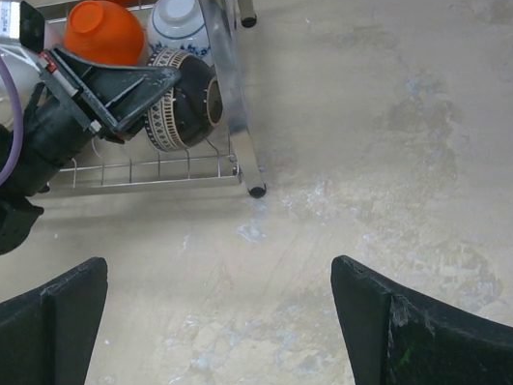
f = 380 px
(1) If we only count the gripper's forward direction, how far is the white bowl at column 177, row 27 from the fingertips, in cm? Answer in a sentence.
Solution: The remaining forward travel before the fingers are even with the white bowl at column 177, row 27 is 38.6 cm.
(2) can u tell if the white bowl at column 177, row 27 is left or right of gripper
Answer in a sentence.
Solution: To bring the tool in line with the white bowl at column 177, row 27, nudge it left.
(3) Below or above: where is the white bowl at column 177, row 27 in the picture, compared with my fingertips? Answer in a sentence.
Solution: The white bowl at column 177, row 27 appears above the fingertips in the picture.
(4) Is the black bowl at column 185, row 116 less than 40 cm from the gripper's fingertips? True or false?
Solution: true
